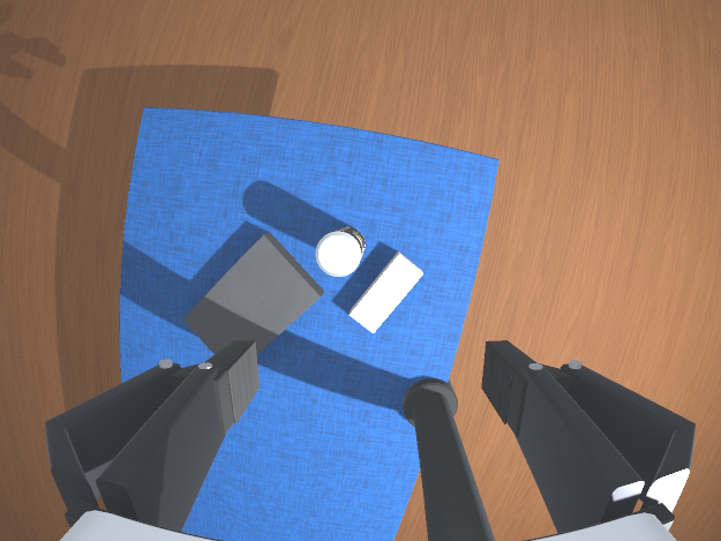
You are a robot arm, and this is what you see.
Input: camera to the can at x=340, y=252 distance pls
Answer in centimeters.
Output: roughly 43 cm
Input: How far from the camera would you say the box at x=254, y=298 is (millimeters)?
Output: roughly 544 mm
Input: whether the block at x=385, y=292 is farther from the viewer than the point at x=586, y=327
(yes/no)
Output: no
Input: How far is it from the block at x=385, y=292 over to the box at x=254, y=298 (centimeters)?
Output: roughly 19 cm
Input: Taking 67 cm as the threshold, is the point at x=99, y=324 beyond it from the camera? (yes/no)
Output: yes
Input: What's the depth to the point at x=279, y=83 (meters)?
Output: roughly 1.34 m
